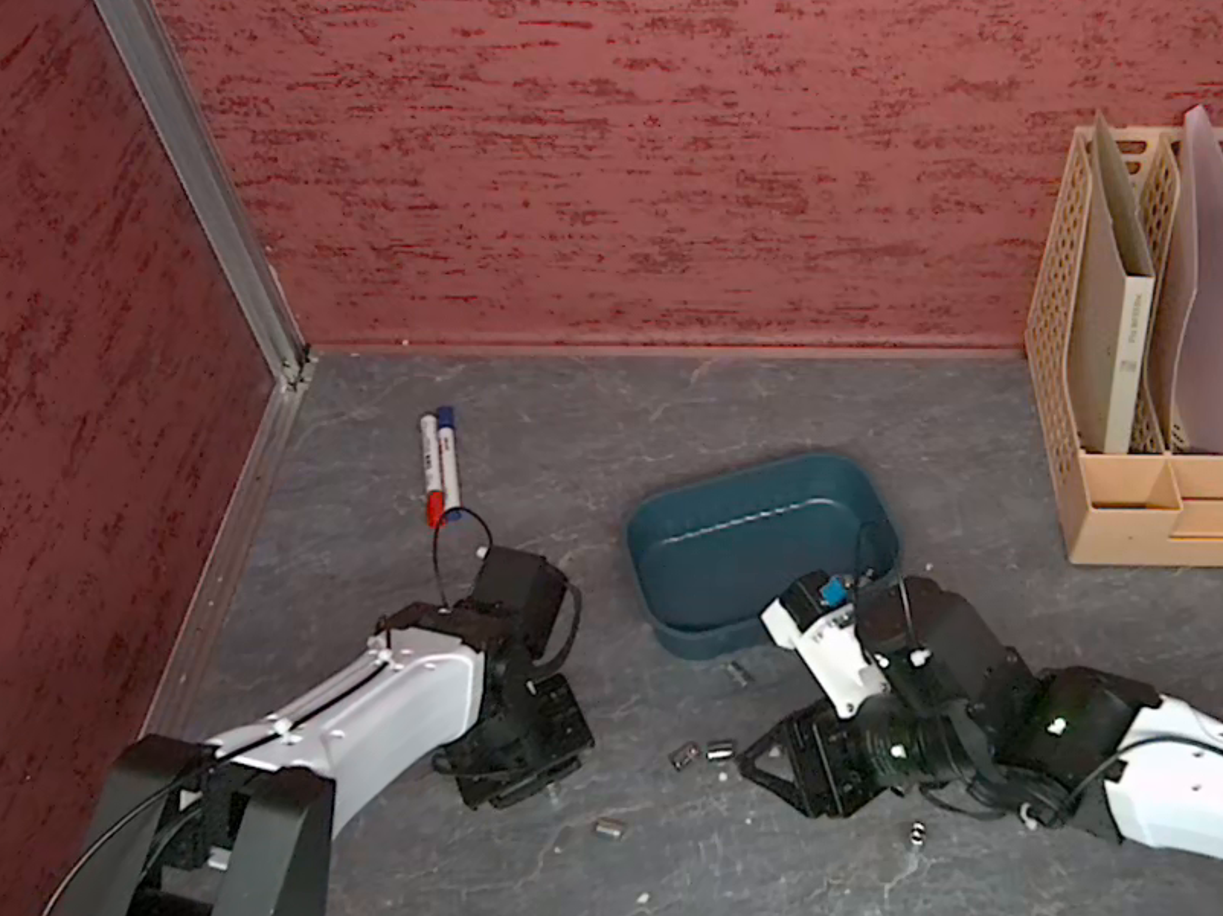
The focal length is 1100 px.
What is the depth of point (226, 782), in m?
0.486
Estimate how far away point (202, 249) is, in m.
1.104
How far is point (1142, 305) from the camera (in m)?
0.890
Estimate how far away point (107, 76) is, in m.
0.943
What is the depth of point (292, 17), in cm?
96.2
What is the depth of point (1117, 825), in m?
0.566
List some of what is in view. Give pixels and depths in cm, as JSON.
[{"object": "grey translucent folder", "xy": [1216, 328], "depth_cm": 105.0}, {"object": "beige folder in organizer", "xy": [1117, 276], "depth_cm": 87.9}]
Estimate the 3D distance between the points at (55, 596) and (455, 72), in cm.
55.1
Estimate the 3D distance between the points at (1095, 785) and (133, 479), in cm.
86.5
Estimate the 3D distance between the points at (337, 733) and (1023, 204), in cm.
84.6
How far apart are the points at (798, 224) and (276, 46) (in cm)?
50.8
